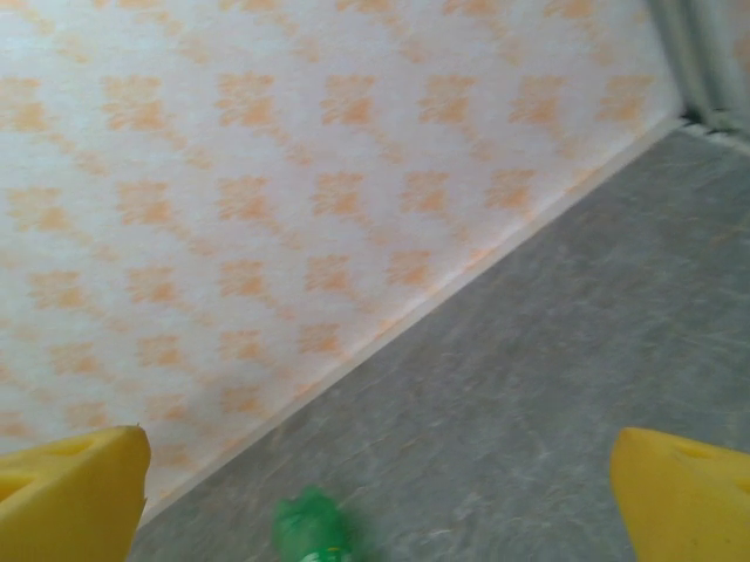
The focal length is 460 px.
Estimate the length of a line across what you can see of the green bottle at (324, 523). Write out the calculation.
Actual size ≈ 7.4 cm
Edges: (273, 523), (356, 523)
Size in pixels = 356 - 273 = 83 px
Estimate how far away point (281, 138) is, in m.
0.43
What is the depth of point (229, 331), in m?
0.54
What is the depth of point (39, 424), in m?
0.57
